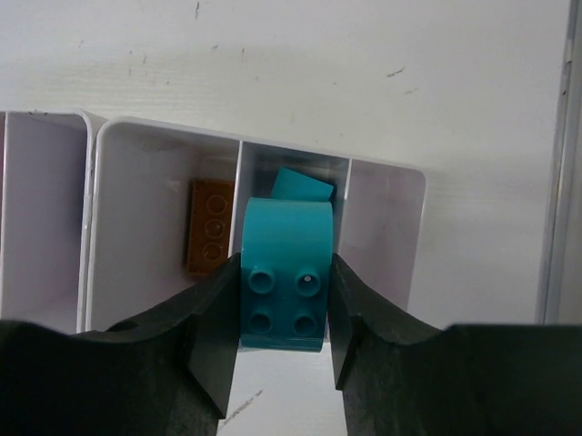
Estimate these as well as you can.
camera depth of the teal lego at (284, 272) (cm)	13
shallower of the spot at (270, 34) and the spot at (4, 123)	spot at (4, 123)
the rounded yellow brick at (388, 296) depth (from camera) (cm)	no rounded yellow brick in this image
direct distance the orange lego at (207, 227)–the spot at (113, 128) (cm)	12
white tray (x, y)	(136, 209)
